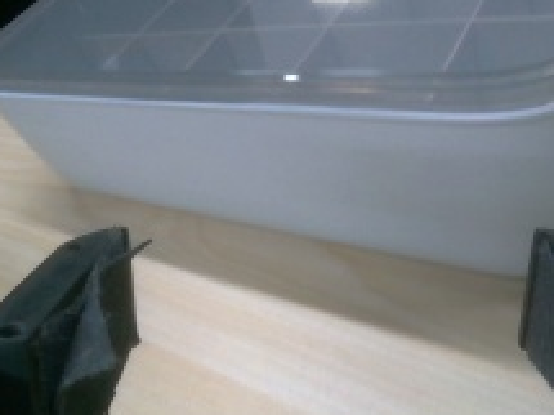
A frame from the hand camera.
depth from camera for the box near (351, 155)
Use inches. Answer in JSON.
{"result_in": 7.4}
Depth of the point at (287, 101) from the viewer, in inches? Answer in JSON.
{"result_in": 7.2}
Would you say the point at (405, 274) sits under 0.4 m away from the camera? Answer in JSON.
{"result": true}
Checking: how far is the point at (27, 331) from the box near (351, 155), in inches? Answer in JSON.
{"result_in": 5.4}
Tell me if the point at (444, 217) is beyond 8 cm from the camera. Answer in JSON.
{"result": true}
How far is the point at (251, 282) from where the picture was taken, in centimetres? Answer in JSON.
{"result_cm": 24.1}
